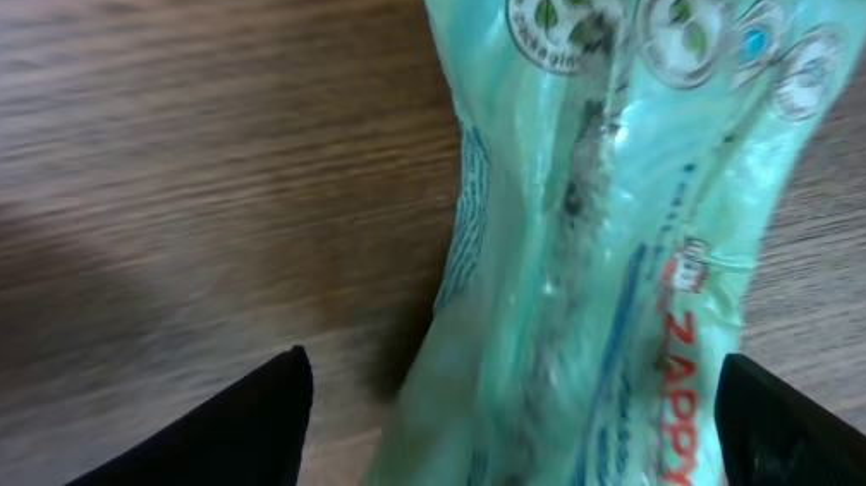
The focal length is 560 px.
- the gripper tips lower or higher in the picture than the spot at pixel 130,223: Lower.
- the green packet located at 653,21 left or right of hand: Right.
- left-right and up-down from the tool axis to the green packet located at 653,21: Right 0.020 meters, up 0.058 meters.
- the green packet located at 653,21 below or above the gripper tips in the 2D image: Above.
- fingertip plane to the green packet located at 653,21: 0.011 meters.
